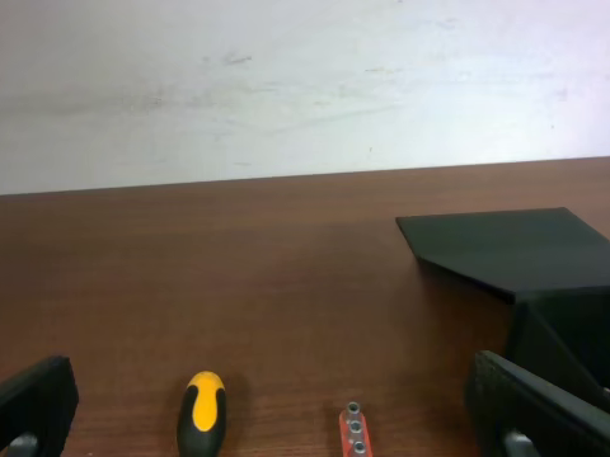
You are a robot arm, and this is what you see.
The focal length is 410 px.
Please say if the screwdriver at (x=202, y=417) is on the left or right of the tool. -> Left
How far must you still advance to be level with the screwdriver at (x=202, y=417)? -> Approximately 3.9 inches
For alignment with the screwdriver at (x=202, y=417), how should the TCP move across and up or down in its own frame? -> Left by 1.6 inches; down by 5.3 inches
